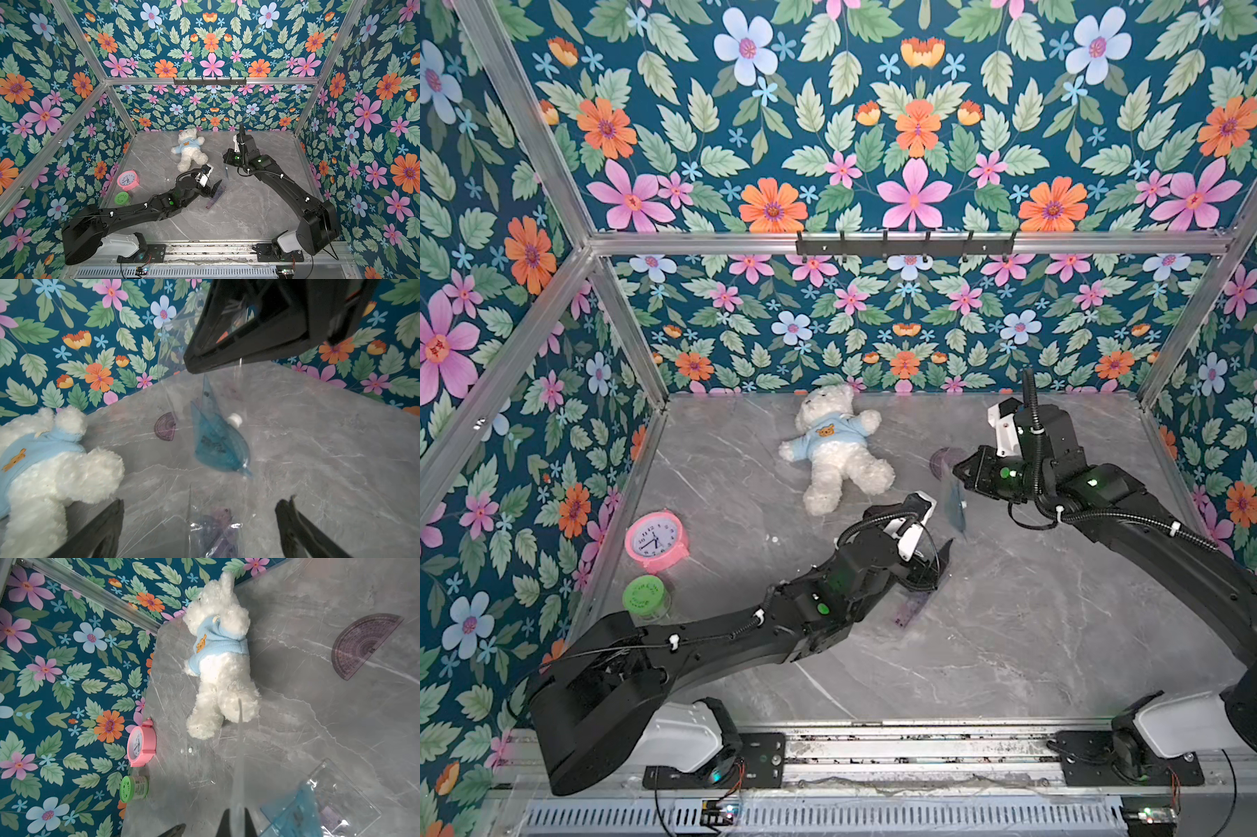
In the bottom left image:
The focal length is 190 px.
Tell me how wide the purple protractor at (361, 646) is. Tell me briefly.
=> It measures about 2.2 inches.
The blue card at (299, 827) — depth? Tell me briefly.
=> The depth is 11.3 inches.
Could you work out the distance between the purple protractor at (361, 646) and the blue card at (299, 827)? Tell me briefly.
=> About 10.6 inches apart.
